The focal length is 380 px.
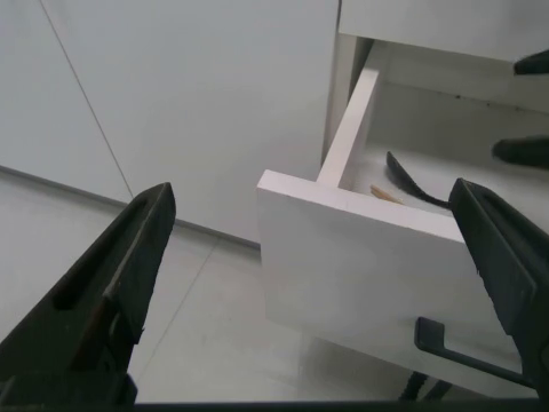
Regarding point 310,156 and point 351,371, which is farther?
point 351,371

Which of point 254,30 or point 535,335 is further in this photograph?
point 254,30

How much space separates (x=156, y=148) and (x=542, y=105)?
2.041 ft

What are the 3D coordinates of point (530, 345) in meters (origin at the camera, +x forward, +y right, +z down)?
(0.084, 0.060, 0.033)

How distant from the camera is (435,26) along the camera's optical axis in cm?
34.5

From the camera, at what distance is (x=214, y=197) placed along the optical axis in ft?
2.184

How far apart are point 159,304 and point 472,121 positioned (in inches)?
25.59

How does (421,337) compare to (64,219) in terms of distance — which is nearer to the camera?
(421,337)

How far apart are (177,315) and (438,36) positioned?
0.632 metres

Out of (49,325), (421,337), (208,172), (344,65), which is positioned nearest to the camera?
(49,325)

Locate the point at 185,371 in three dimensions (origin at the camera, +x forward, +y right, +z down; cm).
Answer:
(66.1, -15.8, 29.4)

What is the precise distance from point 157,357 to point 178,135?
402 mm

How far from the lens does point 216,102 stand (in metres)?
0.505

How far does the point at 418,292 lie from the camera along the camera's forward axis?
270mm

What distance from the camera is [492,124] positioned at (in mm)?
557

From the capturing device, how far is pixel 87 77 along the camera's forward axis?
0.554 metres

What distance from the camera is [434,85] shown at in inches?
23.78

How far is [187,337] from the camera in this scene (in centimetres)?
69.8

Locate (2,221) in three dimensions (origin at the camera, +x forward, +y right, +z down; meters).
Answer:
(0.886, -0.639, 0.036)

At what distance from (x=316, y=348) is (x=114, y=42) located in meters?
0.586

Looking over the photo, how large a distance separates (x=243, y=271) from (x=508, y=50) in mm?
592

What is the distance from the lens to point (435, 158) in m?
0.511

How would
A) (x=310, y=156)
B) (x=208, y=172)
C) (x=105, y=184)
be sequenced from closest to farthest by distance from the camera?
(x=310, y=156), (x=208, y=172), (x=105, y=184)
